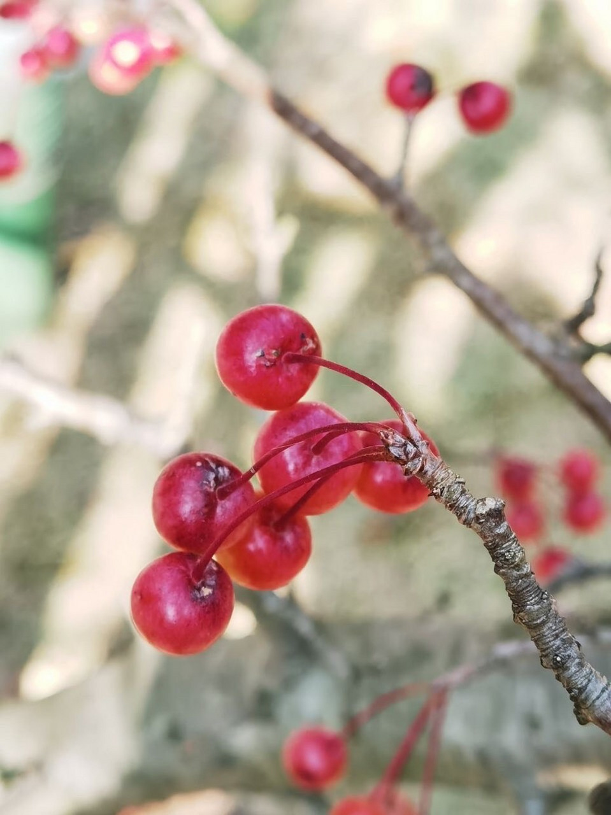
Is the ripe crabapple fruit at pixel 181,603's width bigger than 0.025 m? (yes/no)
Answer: No.
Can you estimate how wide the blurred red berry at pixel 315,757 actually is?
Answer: 0.010 m.
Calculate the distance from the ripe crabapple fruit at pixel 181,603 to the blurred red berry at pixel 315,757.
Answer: 0.080 m.
